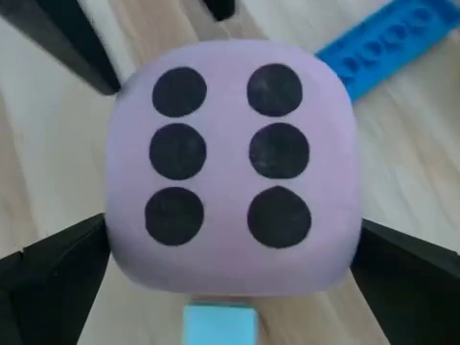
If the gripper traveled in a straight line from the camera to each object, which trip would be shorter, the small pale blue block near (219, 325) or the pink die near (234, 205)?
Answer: the pink die
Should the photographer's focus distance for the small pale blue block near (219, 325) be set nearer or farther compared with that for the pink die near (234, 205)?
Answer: farther
